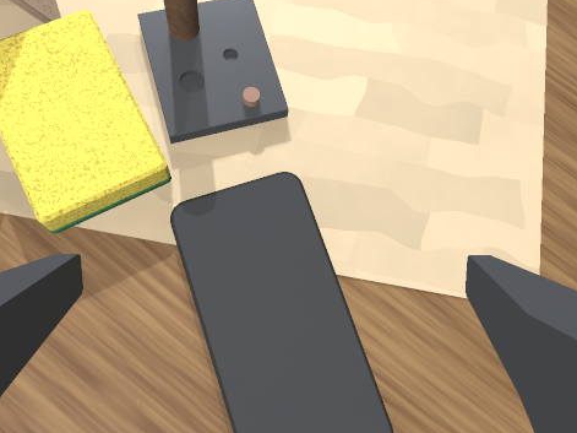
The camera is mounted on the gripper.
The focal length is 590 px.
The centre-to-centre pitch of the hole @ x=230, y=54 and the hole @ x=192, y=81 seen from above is 2.9 cm.
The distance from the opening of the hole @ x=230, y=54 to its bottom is 0.3 cm.
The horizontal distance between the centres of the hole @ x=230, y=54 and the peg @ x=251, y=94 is 3.1 cm.
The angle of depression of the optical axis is 74 degrees.
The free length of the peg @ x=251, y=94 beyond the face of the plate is 0.6 cm.
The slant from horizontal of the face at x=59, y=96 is 0 degrees.
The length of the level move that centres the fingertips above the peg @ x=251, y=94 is 12.6 cm.
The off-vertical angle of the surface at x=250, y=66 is 90 degrees.
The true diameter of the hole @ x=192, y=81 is 1.5 cm.
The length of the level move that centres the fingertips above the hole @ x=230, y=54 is 15.6 cm.
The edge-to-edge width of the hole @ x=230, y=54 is 0.9 cm.
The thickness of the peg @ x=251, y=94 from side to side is 1.0 cm.
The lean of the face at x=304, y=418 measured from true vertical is 90 degrees.
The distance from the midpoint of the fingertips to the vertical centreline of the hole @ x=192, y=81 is 14.1 cm.
